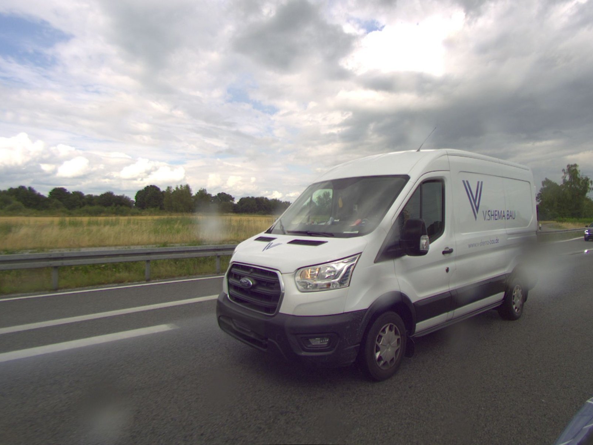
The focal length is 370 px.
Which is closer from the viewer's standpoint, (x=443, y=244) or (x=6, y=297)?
(x=443, y=244)

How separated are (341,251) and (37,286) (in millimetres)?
8097

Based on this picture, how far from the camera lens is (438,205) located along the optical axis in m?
4.56

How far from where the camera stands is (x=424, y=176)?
13.3 ft

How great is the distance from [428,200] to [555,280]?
21.2 feet

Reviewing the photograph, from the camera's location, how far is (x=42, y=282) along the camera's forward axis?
9.52 m

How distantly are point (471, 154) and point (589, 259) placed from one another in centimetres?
1264

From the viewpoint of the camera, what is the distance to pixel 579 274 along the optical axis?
979cm

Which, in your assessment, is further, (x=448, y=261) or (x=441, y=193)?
(x=441, y=193)

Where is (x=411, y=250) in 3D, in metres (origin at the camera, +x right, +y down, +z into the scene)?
(1.16, 0.27, 3.67)

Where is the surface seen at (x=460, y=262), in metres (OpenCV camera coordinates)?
(1.94, 0.46, 4.32)

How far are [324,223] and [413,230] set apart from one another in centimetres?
126

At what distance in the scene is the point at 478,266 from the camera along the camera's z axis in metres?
4.60

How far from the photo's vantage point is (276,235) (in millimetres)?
4682

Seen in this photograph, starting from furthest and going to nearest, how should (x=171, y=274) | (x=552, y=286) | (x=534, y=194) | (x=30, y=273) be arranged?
1. (x=171, y=274)
2. (x=30, y=273)
3. (x=552, y=286)
4. (x=534, y=194)

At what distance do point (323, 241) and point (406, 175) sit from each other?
1234mm

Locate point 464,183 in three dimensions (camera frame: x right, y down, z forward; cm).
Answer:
(207, -46, 448)

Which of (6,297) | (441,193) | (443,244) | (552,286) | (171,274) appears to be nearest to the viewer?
(443,244)

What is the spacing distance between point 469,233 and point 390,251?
155cm

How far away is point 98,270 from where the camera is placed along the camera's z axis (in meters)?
11.1

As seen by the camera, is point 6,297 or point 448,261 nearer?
point 448,261

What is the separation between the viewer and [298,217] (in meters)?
5.10

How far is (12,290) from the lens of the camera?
8.24 m
